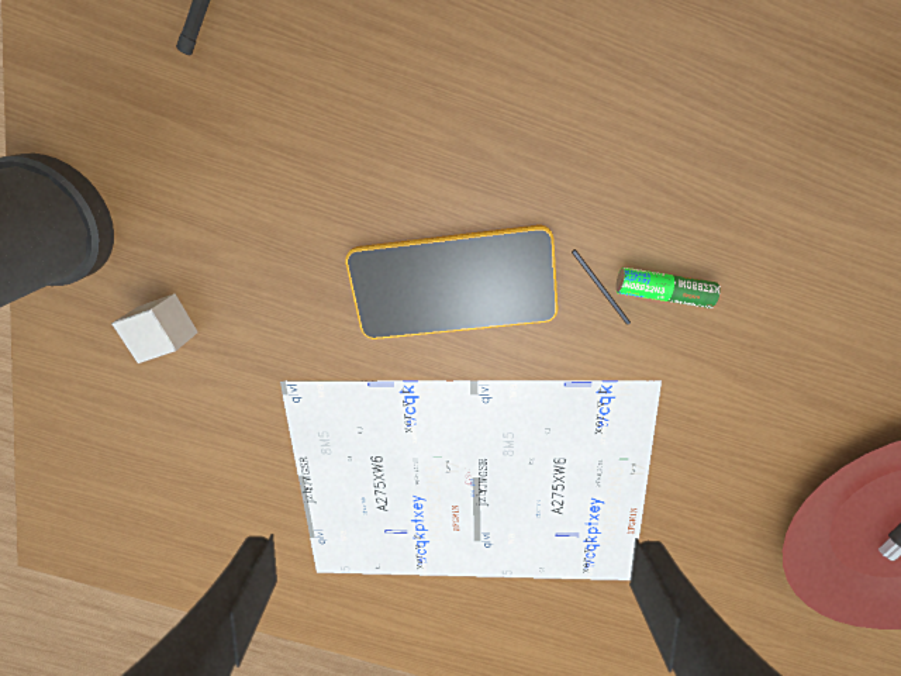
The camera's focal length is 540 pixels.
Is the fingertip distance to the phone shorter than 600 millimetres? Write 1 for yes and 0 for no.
1
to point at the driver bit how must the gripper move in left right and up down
104 millimetres to the right, 20 millimetres up
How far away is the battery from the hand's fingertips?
288 millimetres
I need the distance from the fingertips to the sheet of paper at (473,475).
338 millimetres
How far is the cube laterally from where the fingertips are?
209 millimetres to the left
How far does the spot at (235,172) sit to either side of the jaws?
146 millimetres to the left
